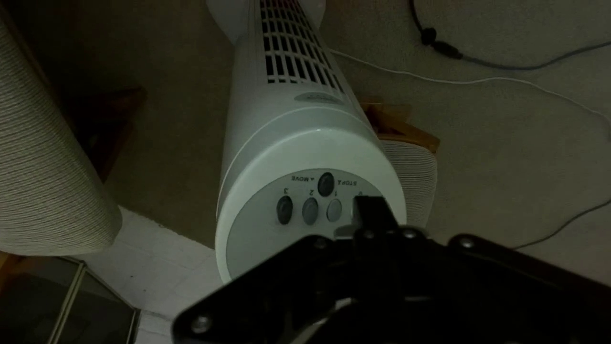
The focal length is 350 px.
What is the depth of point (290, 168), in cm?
24.0
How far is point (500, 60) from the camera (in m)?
1.017
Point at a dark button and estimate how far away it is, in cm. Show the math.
Location: (327, 180)
Edges: (326, 172), (326, 196)
Apparent size = 196 - 172 = 24 px
Physical size ≈ 1.8 cm
Distance from the camera = focal length × physical size / apparent size = 350 × 1.8 / 24 = 26.2 cm
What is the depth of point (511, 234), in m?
1.529
